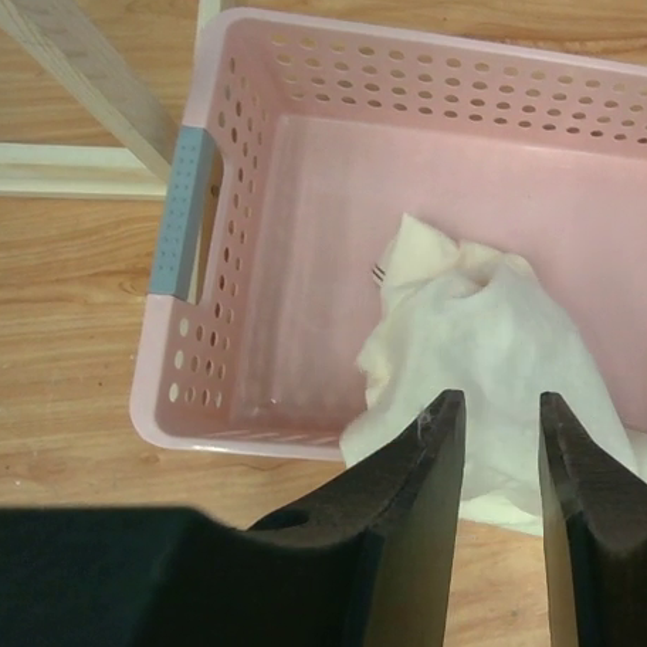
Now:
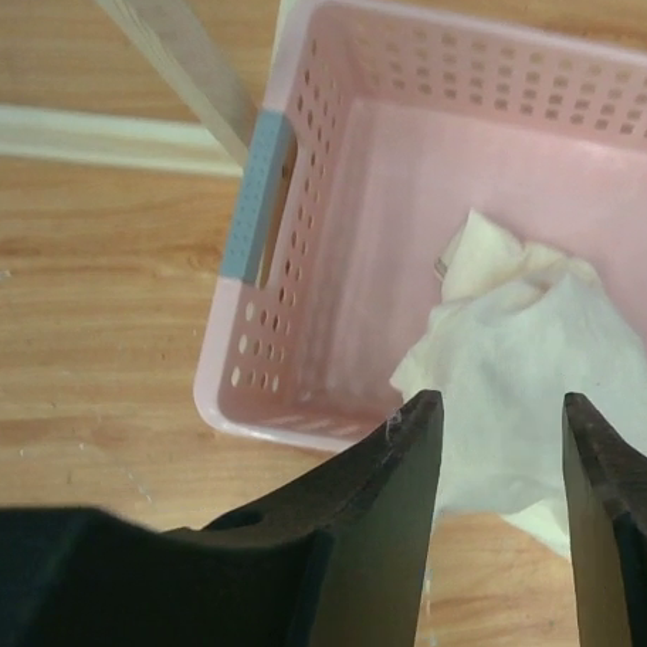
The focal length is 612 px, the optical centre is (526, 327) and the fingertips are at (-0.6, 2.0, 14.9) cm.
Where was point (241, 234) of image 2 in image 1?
[170, 251]
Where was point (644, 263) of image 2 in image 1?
[577, 254]
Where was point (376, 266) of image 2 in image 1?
[314, 277]
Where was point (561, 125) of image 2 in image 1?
[486, 128]
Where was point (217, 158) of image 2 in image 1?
[143, 180]
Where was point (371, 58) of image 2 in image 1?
[292, 74]
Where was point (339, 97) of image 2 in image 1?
[264, 113]
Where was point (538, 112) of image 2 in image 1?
[463, 117]
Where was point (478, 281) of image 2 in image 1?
[418, 282]
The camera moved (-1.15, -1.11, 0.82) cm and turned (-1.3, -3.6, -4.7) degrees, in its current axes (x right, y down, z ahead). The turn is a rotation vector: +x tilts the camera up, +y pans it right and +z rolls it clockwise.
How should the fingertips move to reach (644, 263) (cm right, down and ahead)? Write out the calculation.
Same point in image 1: (577, 254)
Lens distortion: small
Without the rotation = (577, 254) rotated by (1.3, 3.6, 4.7) degrees = (623, 245)
Parallax in x = 623 - 644 = -21 px
Pixels from centre = 623 - 526 = 97 px
Depth = (focal length · move right - pixels from centre · move ahead) / parallax = (612 · (-1.15) - 97 · 0.82) / (-21) = (-703.8 - 79.54) / (-21) = -783.34 / (-21) = 37.3 cm
Right of the camera = (x - centre x) · depth / focal length = (644 - 526) · 37.3 / 612 = 7.2 cm
Down from the camera = (y - centre y) · depth / focal length = (263 - 327) · 37.3 / 612 = -3.9 cm
From the fingertips = (right, down, depth) - fingertips = (7.2, -3.9, 37.3) - (-0.6, 2.0, 14.9) = (7.8, -5.9, 22.4) cm
Would closing now pinch that exact spot? no
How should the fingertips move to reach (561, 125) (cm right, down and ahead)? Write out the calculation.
Same point in image 1: (486, 128)
Lens distortion: small
Without the rotation = (486, 128) rotated by (1.3, 3.6, 4.7) degrees = (541, 112)
Parallax in x = 541 - 561 = -20 px
Pixels from centre = 541 - 526 = 15 px
Depth = (focal length · move right - pixels from centre · move ahead) / parallax = (612 · (-1.15) - 15 · 0.82) / (-20) = (-703.8 - 12.3) / (-20) = -716.1 / (-20) = 35.8 cm
Right of the camera = (x - centre x) · depth / focal length = (561 - 526) · 35.8 / 612 = 2.0 cm
Down from the camera = (y - centre y) · depth / focal length = (125 - 327) · 35.8 / 612 = -11.8 cm
From the fingertips = (right, down, depth) - fingertips = (2.0, -11.8, 35.8) - (-0.6, 2.0, 14.9) = (2.6, -13.8, 20.9) cm
Would closing now pinch that exact spot? no
